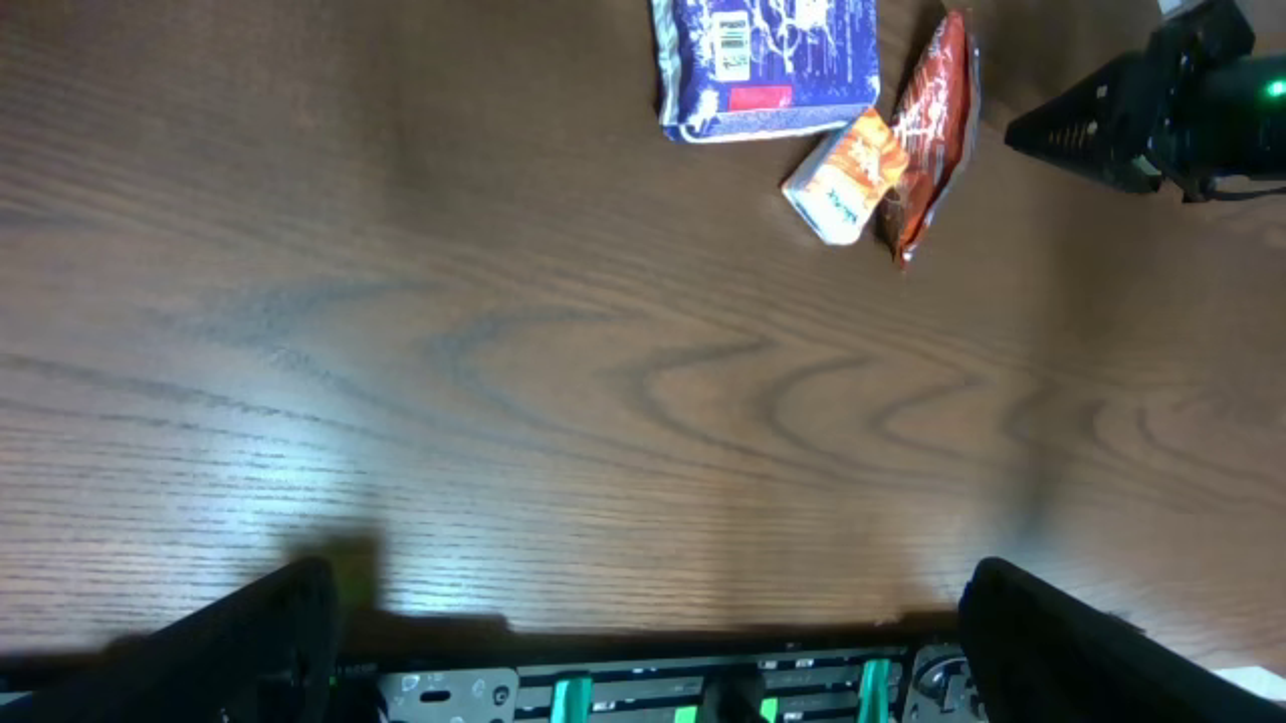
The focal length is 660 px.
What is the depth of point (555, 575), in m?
0.394
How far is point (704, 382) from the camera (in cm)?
41.9
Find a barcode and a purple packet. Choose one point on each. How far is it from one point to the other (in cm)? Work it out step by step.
Barcode: at (726, 49), depth ≈ 33.7 cm
Purple packet: at (770, 61), depth ≈ 34.7 cm
Offset across the image ≈ 2.5 cm
Depth offset = 34.7 − 33.7 = 1.0 cm
Total distance = √(offset across the image² + depth offset²) = √(2.5² + 1.0²) = 2.7 cm
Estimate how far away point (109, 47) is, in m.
0.278
